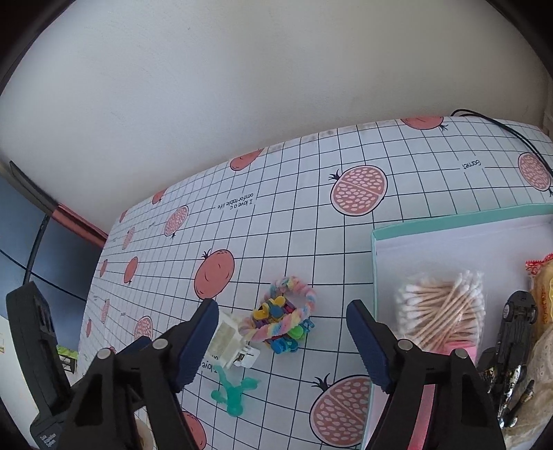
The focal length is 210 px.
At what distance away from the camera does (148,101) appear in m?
0.32

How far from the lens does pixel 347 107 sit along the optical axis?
30.0cm

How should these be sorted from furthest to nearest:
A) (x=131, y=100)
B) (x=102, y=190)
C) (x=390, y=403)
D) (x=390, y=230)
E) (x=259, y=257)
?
1. (x=102, y=190)
2. (x=131, y=100)
3. (x=259, y=257)
4. (x=390, y=230)
5. (x=390, y=403)

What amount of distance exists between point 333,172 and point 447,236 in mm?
152

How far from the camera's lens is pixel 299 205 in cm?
24.1

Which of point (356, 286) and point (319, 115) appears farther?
point (319, 115)

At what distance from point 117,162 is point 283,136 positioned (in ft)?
1.81

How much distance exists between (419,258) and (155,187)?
0.73 meters

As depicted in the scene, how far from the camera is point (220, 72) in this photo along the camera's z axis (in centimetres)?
26.8

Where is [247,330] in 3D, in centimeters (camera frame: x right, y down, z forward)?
(-2.5, 6.4, 14.8)

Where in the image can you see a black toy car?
(515,322)

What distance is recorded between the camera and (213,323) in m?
0.10

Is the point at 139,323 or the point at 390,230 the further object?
the point at 139,323

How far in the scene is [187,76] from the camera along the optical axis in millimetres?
272

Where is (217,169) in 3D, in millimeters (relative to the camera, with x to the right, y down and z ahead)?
(-119, -142, 372)

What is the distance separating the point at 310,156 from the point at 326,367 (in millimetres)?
252

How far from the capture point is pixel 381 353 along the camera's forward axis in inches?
2.66

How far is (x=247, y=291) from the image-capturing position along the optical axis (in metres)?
0.22

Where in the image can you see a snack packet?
(543, 294)
